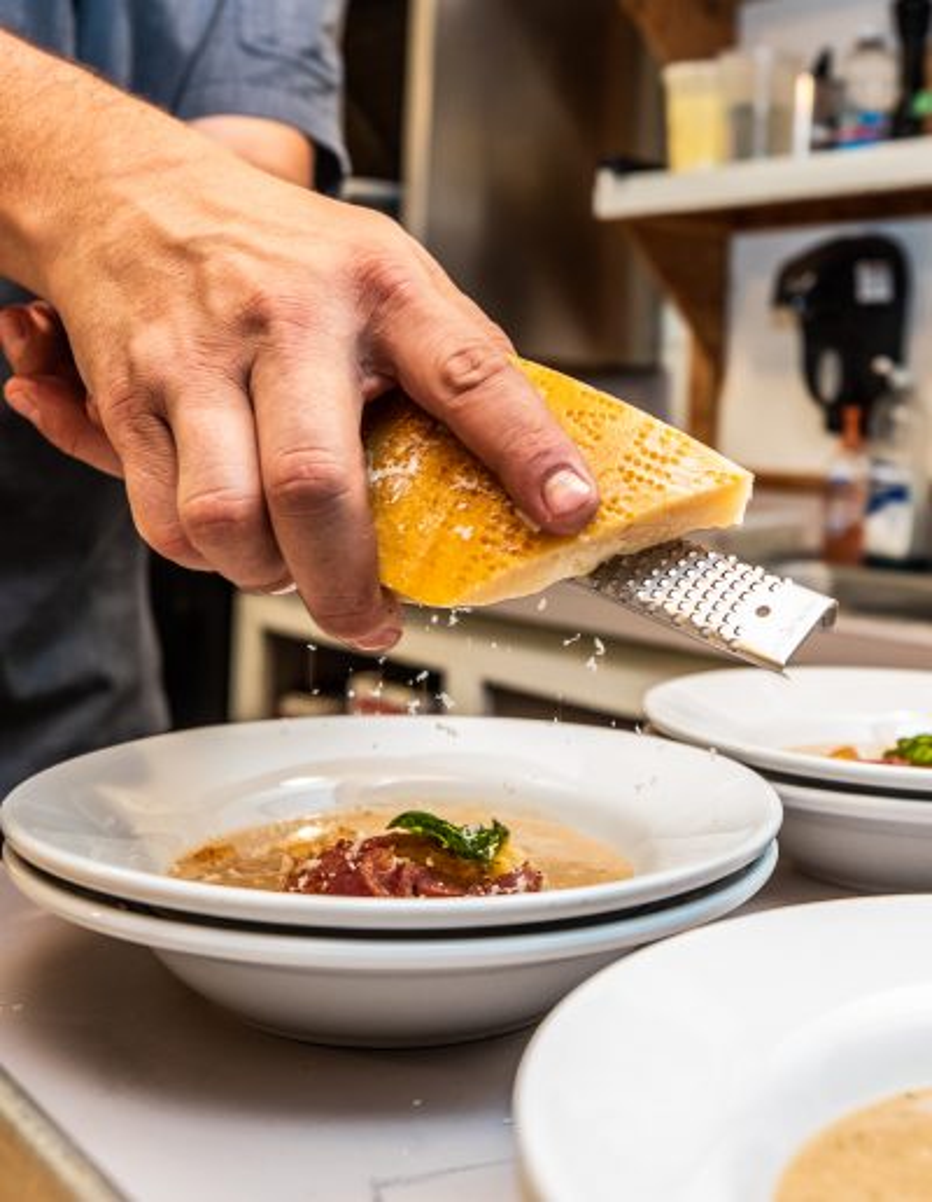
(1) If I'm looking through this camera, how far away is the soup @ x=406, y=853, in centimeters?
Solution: Roughly 72.0 centimeters.
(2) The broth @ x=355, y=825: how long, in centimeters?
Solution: About 15.4 centimeters, I think.
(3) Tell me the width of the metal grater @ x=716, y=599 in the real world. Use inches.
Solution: Just about 1.2 inches.
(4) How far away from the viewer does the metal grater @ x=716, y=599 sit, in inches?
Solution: The metal grater @ x=716, y=599 sits about 28.1 inches away.
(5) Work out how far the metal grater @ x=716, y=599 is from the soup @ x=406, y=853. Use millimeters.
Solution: My estimate is 131 millimeters.
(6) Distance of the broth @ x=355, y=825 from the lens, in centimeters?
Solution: The broth @ x=355, y=825 sits about 80.4 centimeters away.
